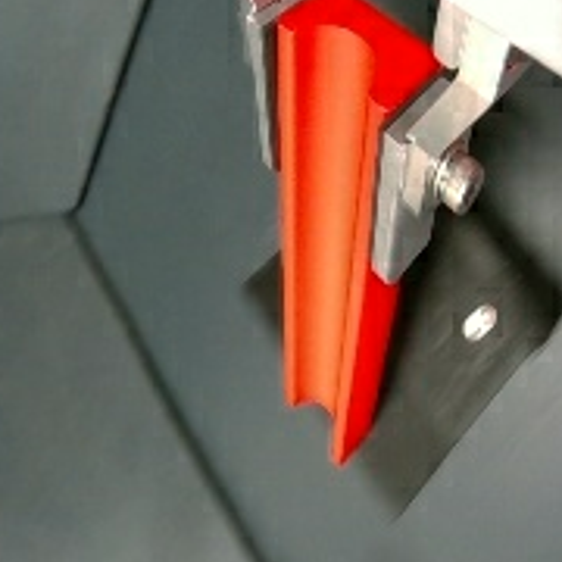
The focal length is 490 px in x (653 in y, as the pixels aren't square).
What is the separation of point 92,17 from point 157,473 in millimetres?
239

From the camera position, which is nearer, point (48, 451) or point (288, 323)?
point (288, 323)

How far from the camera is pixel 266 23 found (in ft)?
0.447

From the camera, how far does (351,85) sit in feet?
0.453

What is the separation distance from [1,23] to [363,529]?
0.343 metres

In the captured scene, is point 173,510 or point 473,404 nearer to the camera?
point 473,404

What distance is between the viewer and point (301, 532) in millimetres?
304

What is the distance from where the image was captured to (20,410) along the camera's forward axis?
1.208 feet

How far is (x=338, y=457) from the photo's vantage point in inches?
9.03

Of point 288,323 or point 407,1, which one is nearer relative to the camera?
point 288,323

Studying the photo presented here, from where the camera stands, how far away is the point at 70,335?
38.7cm

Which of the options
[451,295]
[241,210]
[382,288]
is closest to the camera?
[382,288]

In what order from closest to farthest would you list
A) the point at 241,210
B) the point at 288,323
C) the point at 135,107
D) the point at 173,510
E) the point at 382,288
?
the point at 382,288
the point at 288,323
the point at 241,210
the point at 173,510
the point at 135,107

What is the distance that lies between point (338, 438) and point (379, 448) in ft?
0.080

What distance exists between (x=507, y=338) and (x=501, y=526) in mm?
72

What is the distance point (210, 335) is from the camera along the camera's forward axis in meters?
0.337

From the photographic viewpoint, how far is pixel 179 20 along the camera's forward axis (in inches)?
12.90

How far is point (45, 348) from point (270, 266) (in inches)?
8.37

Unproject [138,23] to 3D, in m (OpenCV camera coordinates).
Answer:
(-0.099, -0.136, 0.351)

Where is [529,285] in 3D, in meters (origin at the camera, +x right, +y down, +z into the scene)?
(0.111, 0.002, 0.209)

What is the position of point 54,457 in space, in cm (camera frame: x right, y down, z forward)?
(-15.9, 9.4, 35.5)

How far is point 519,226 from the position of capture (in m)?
0.213

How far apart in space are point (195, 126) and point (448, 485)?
0.227 metres
